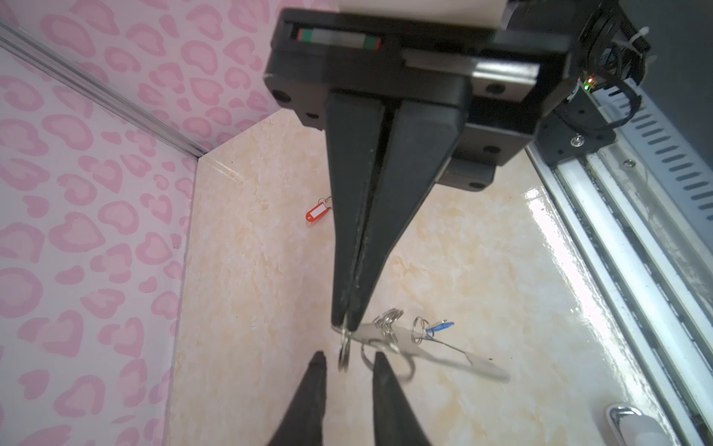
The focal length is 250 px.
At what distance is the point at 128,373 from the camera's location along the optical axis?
0.474 meters

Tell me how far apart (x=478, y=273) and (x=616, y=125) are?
21.7cm

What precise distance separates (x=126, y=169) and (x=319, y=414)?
721 millimetres

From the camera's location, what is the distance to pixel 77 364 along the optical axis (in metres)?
0.420

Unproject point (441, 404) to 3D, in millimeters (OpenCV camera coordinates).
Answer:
(114, 203, 299)

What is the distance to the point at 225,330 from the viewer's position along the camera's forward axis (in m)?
0.482

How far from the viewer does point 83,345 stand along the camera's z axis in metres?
0.433

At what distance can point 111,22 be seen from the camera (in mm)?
469

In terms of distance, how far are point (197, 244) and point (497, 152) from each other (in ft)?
2.152

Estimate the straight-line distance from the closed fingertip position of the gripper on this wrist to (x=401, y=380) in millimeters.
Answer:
280

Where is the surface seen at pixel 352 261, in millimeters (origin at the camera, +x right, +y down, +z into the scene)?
(2, 13, 91)

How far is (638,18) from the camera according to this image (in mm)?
322

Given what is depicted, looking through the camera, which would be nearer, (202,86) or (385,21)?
(385,21)

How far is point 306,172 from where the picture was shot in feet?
1.684

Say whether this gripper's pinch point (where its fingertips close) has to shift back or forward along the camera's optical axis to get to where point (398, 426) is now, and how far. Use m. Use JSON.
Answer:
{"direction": "back", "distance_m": 0.033}

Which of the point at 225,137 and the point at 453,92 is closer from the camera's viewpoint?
the point at 453,92

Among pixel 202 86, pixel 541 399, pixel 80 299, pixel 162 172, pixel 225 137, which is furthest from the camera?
pixel 225 137

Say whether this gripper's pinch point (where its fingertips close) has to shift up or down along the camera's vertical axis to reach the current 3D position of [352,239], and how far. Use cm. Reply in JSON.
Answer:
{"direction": "up", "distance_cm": 4.5}

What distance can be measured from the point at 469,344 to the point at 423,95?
31.2 cm

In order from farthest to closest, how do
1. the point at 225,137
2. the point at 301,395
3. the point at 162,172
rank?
the point at 225,137
the point at 162,172
the point at 301,395

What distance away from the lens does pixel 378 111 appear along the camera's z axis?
83mm

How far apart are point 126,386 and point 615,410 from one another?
715mm

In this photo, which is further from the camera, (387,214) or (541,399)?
(541,399)

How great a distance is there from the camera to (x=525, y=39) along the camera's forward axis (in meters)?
0.076

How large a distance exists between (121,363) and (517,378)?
2.131ft

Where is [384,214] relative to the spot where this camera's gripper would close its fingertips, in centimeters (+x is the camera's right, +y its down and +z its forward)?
(1.4, -5.4, -0.8)

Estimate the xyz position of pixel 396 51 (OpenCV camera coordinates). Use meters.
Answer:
(0.017, -0.054, 0.084)
